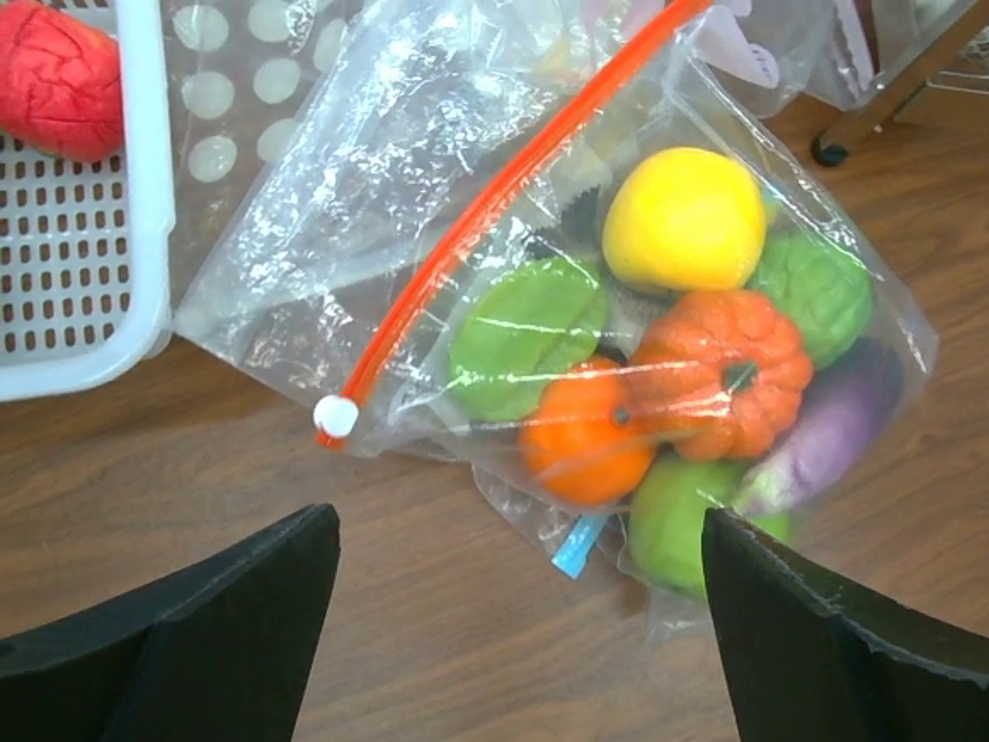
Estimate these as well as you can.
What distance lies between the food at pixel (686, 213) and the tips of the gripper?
~20.4 cm
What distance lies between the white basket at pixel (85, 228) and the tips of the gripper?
~34.5 cm
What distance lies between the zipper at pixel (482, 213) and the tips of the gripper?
~17.7 cm
